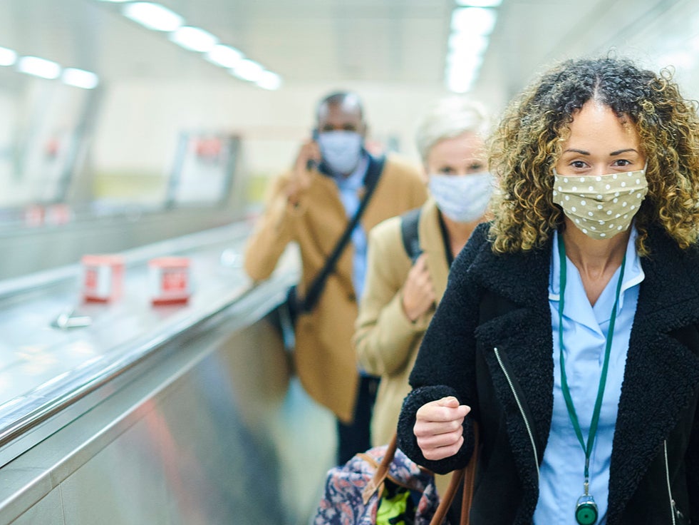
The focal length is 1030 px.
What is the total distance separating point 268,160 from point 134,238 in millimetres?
8658

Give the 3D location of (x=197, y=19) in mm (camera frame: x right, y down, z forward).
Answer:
(-1255, -1982, 8525)

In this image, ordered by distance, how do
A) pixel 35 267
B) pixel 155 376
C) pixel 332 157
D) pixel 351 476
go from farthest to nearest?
pixel 35 267, pixel 332 157, pixel 155 376, pixel 351 476

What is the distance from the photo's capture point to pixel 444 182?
9.28ft

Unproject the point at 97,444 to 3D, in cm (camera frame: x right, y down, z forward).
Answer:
(-55, 40, 220)

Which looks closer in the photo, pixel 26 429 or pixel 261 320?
pixel 26 429

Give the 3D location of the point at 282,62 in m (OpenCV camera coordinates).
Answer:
(-0.77, -2.25, 11.82)

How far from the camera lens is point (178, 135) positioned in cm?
2056

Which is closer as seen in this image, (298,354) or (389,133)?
(298,354)

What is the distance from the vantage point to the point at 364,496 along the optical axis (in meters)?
2.24

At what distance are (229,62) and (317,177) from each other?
8.12m

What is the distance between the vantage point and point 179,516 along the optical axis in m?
2.78

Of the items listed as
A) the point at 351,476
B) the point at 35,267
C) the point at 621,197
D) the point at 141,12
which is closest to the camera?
the point at 621,197

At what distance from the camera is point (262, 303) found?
4.81 m

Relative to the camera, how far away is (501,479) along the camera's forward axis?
1951mm

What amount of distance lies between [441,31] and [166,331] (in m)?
6.40

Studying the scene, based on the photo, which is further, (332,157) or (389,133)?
(389,133)

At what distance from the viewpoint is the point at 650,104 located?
6.15ft

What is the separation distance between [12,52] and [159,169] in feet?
33.5

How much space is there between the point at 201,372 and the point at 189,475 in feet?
1.43

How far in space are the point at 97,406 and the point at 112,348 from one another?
0.63 meters

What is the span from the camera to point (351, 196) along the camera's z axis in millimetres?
4047

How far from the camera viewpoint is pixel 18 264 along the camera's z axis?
34.0ft
